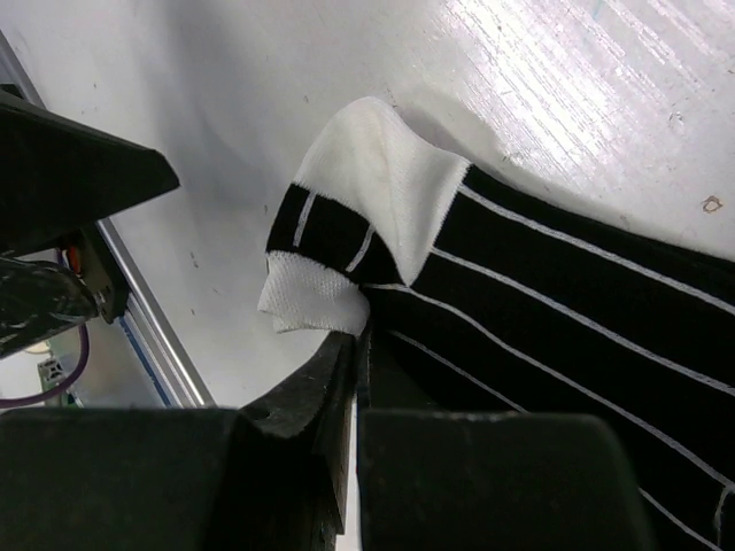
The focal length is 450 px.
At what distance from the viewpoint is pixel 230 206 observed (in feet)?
0.627

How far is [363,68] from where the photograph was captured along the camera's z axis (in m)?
0.120

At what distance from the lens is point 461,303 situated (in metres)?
0.111

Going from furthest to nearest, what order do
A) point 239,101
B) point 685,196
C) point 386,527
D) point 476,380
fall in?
point 239,101
point 476,380
point 685,196
point 386,527

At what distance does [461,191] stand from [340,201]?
3.6cm

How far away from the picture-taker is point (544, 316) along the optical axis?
9.9 cm

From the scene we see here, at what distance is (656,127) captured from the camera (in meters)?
0.081

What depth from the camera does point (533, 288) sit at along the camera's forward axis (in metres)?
0.098

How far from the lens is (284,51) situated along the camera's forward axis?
138mm

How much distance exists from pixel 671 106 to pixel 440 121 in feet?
0.160

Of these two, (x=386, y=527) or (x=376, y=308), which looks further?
(x=376, y=308)

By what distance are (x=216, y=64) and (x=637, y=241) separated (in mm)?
150

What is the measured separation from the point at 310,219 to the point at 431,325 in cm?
4.3

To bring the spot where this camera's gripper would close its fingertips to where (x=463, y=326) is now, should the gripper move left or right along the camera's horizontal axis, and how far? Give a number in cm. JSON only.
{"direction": "right", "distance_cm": 2.7}

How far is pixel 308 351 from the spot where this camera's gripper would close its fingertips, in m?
0.049

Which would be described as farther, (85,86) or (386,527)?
(85,86)

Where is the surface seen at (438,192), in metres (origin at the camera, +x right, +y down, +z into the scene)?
(0.014, -0.019, 0.104)

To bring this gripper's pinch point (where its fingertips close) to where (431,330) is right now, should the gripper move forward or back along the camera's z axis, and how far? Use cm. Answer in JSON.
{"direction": "back", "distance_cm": 2.9}

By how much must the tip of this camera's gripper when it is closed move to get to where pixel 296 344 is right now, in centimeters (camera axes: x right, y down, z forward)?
(-2.9, 1.2, 4.4)

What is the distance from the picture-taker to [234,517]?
0.035 metres

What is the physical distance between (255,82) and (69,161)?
0.065 m

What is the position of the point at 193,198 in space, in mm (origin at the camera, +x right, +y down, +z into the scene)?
(-86, -35, 211)

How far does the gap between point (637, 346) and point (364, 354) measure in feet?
0.193

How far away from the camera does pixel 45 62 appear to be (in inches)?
11.08

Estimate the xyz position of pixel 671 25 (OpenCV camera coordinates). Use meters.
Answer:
(0.049, -0.041, 0.075)

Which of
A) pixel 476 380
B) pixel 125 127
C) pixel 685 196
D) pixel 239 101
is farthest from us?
pixel 125 127
